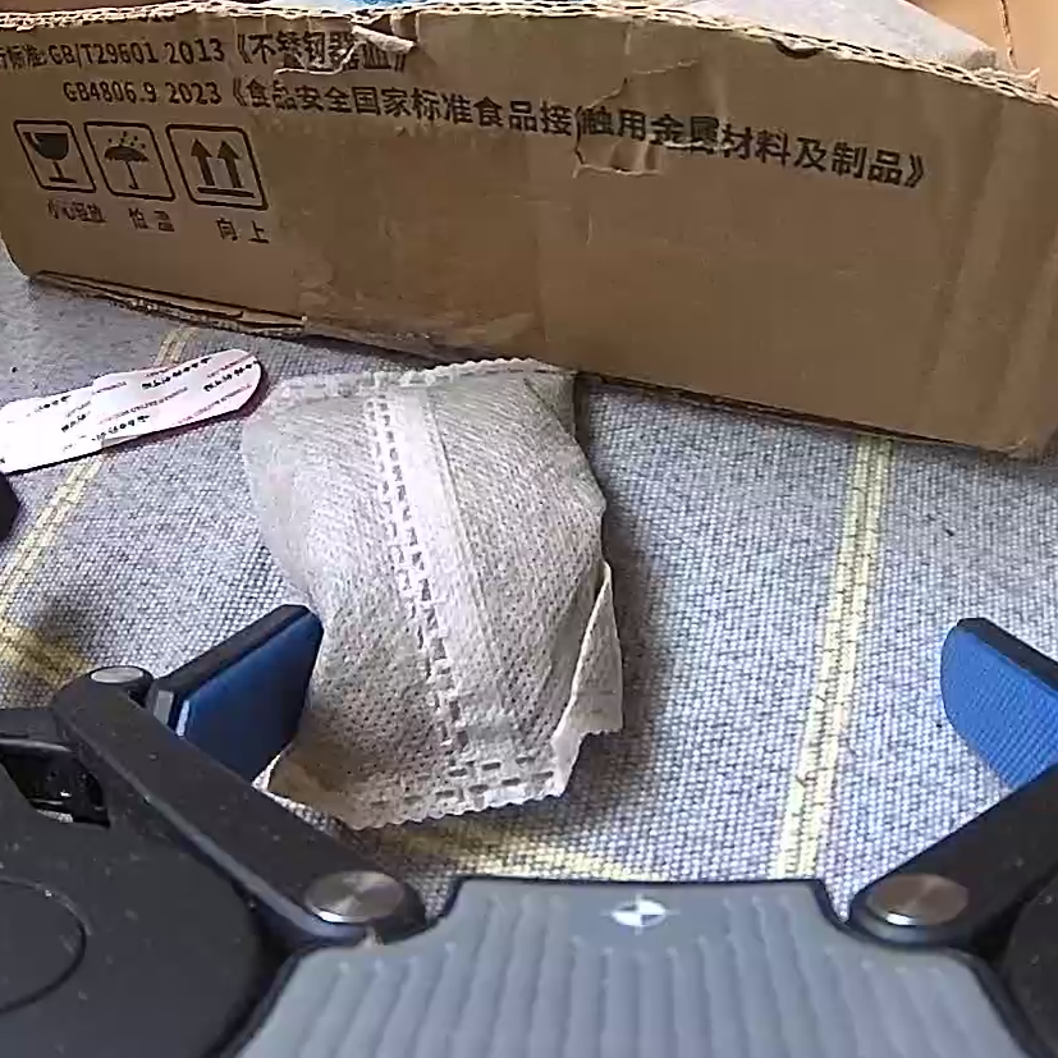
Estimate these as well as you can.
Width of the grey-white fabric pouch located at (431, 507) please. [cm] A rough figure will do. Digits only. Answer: 5
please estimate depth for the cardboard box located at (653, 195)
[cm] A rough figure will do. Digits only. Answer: 15
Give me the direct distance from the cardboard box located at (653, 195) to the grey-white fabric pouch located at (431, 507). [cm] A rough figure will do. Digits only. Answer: 6
